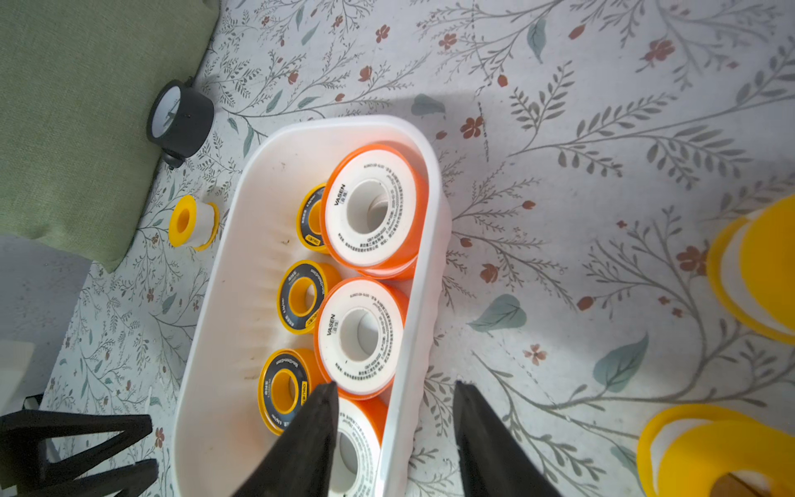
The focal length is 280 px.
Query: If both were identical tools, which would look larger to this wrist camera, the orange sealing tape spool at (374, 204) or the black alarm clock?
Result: the orange sealing tape spool
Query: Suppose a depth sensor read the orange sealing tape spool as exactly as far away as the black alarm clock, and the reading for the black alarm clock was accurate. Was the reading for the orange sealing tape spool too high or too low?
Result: too high
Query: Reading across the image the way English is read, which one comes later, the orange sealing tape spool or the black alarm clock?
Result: the orange sealing tape spool
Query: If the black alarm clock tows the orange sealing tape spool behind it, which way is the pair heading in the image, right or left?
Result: left
